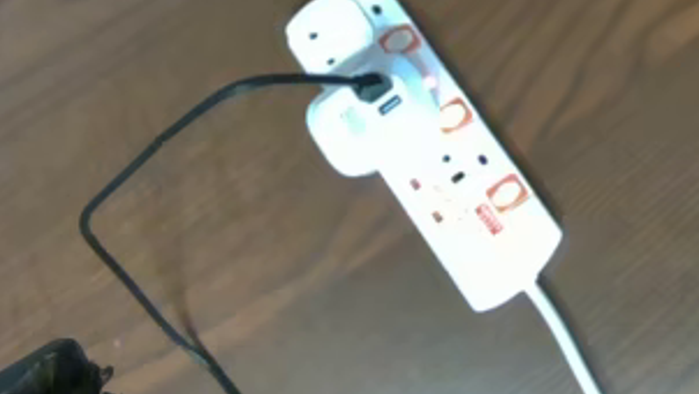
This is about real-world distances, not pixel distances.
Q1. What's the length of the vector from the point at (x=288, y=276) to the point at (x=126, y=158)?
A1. 13.3cm

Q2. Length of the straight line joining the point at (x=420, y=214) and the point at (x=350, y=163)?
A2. 5.3cm

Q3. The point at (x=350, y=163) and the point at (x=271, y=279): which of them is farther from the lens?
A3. The point at (x=271, y=279)

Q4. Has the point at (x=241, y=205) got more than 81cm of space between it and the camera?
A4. No

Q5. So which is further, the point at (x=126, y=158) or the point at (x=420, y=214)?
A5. The point at (x=126, y=158)

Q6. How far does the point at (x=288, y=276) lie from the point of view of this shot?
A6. 48.2cm

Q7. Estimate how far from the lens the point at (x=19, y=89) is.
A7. 52.9cm

